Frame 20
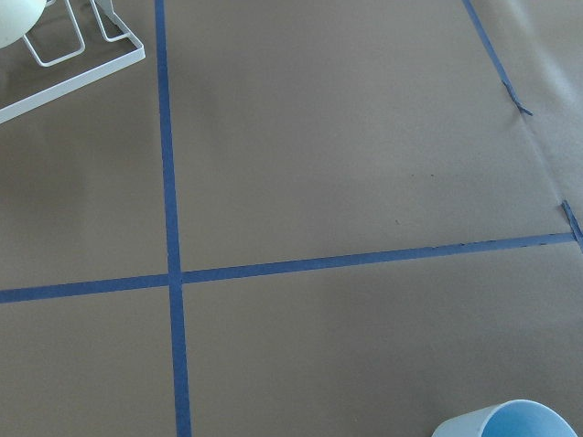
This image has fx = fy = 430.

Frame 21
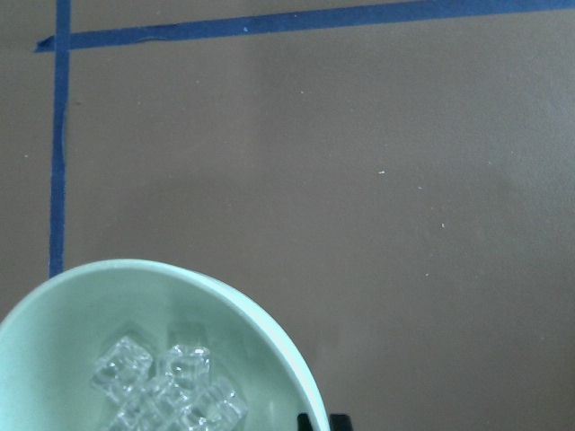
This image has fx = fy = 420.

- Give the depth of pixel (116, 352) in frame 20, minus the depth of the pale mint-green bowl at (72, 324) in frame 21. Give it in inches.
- 5.5 inches
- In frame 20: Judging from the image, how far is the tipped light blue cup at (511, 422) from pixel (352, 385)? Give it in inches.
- About 4.4 inches
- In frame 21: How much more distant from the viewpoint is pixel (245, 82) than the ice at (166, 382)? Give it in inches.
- About 1.9 inches
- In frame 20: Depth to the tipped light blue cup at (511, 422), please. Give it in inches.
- About 11.4 inches
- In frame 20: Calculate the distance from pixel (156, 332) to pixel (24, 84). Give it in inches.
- About 10.4 inches
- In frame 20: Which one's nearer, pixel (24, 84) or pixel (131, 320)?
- Pixel (131, 320)
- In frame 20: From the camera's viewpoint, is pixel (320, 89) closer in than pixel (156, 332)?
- No
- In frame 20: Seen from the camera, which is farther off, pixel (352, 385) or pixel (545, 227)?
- Pixel (545, 227)
